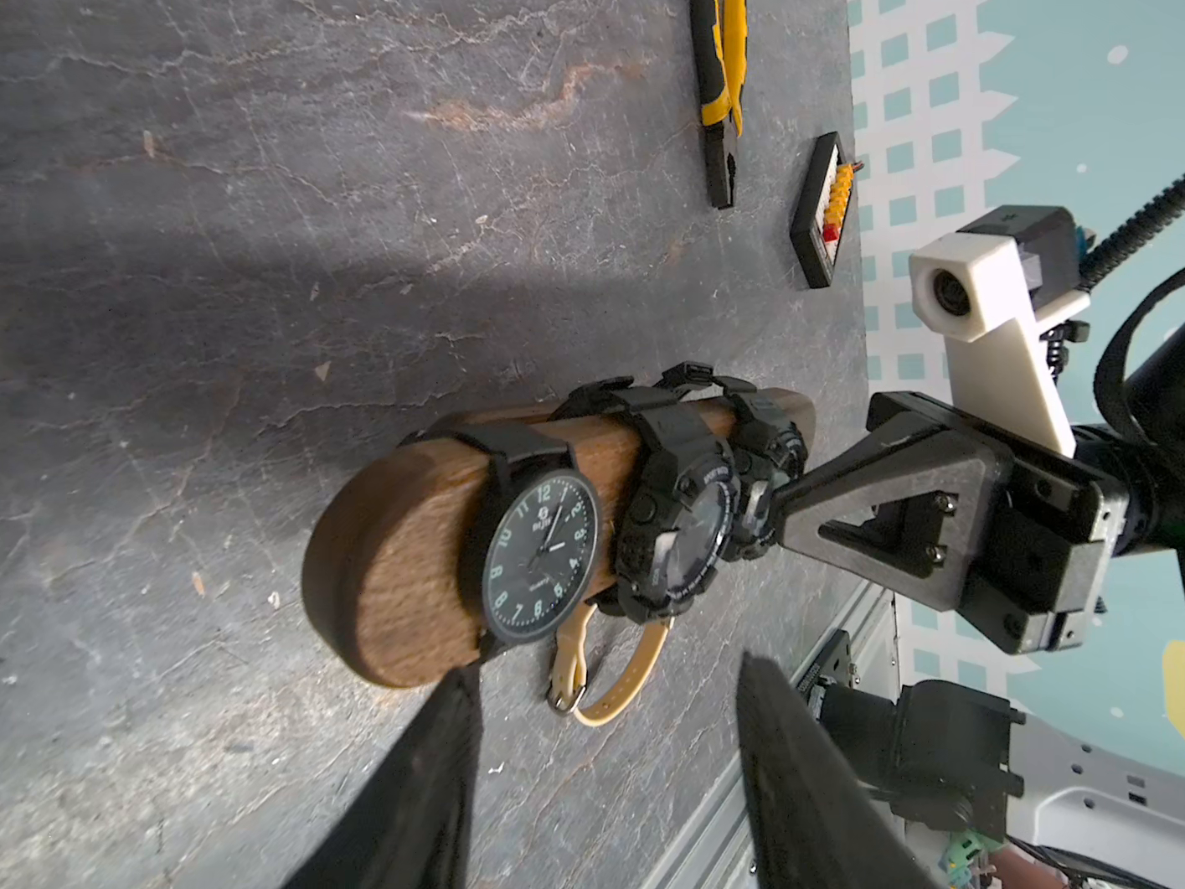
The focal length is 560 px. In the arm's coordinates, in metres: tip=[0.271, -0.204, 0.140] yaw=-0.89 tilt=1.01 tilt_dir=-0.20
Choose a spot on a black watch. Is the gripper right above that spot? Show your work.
Black watch: pixel (529, 555)
Spot straight below the gripper: (444, 638)
Offset right in the picture ≈ 0.017 m
Offset up in the picture ≈ 0.016 m
Picture right, in the arm's axes = (cos(yaw), sin(yaw)) = (cos(-0.89), sin(-0.89)) = (0.629, -0.777)
Picture up, in the arm's axes = (-sin(yaw), cos(yaw)) = (0.777, 0.629)
Move = offset right × picture right + offset up × picture up = 0.017 × (0.629, -0.777) + 0.016 × (0.777, 0.629) = (0.023, -0.003) m
Goal = tip + move = (0.271, -0.204) + (0.023, -0.003) = (0.294, -0.207) m
Length of the move = √(0.023² + (-0.003)²) = 0.023 m
Lined up (within 0.02 m)? 0.023 ≥ 0.02, so no
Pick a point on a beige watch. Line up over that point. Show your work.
Beige watch: pixel (569, 671)
Spot straight below the gripper: (444, 638)
Offset right in the picture ≈ 0.114 m
Offset up in the picture ≈ -0.055 m
Picture right, in the arm's axes = (cos(yaw), sin(yaw)) = (cos(-0.89), sin(-0.89)) = (0.629, -0.777)
Picture up, in the arm's axes = (-sin(yaw), cos(yaw)) = (0.777, 0.629)
Move = offset right × picture right + offset up × picture up = 0.114 × (0.629, -0.777) + (-0.055) × (0.777, 0.629) = (0.029, -0.123) m
Goal = tip + move = (0.271, -0.204) + (0.029, -0.123) = (0.300, -0.327) m
Length of the move = √(0.029² + (-0.123)²) = 0.126 m
Lined up already (within 0.02 m)? 0.126 ≥ 0.02, so no
